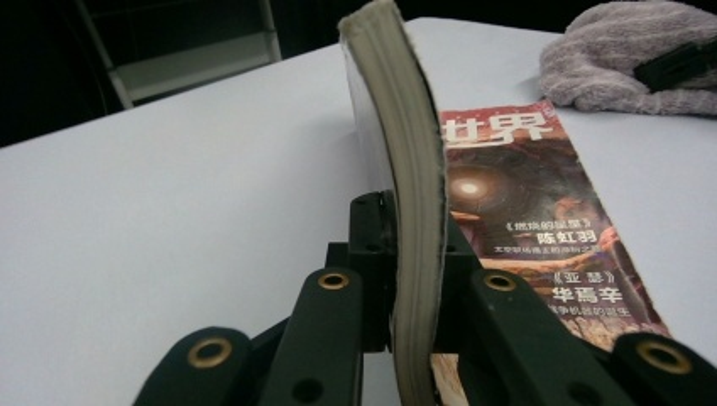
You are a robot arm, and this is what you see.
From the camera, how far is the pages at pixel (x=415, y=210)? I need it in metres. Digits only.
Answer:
0.06
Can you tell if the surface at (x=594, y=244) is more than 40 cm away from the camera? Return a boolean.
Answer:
false
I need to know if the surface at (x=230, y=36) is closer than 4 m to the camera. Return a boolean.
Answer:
true
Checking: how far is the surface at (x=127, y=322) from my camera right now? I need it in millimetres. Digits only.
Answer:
168
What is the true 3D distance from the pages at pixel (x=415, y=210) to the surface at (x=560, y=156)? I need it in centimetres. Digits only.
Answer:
21
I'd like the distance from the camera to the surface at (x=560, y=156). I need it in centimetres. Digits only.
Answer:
23
